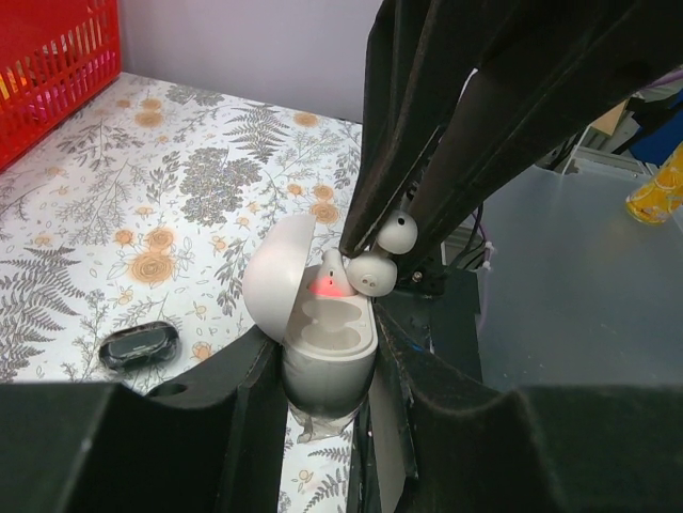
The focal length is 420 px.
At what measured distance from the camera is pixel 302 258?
10.0 cm

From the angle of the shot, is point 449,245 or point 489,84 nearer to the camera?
point 489,84

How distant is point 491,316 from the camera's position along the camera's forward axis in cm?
49.2

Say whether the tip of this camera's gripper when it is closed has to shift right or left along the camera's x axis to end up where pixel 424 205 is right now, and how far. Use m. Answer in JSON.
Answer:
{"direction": "right", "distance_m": 0.028}

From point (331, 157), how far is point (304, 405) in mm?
563

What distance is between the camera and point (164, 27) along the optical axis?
0.662 metres

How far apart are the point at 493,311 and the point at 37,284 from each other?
494mm

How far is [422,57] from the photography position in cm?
9.2

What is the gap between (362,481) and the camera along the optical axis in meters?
0.352

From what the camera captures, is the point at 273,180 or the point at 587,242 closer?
the point at 273,180

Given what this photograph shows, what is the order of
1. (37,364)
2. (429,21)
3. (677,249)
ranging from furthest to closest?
(677,249) → (37,364) → (429,21)

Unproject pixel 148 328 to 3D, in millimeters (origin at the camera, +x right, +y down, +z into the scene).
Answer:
(-167, 62, 377)

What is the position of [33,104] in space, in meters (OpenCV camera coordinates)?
(-0.370, -0.193, 0.511)

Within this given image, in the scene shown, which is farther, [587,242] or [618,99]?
[587,242]

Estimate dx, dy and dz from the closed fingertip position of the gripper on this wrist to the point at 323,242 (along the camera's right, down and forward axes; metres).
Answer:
(-0.010, -0.040, 0.368)

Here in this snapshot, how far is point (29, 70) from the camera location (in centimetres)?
48.4

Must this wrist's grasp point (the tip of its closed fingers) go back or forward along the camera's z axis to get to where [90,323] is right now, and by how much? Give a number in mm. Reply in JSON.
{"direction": "forward", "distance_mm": 247}

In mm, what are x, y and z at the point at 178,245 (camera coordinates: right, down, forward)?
(-175, -17, 474)

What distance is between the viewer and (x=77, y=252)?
0.444m

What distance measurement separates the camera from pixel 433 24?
8.7cm

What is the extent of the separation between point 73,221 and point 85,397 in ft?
1.700

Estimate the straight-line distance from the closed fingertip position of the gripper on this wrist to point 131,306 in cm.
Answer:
33.4

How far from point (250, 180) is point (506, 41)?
0.491m

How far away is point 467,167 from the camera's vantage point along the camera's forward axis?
108mm

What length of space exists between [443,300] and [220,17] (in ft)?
1.781

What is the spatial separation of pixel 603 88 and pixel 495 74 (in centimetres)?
2.6

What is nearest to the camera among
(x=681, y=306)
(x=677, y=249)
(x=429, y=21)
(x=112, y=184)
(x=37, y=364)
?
(x=429, y=21)
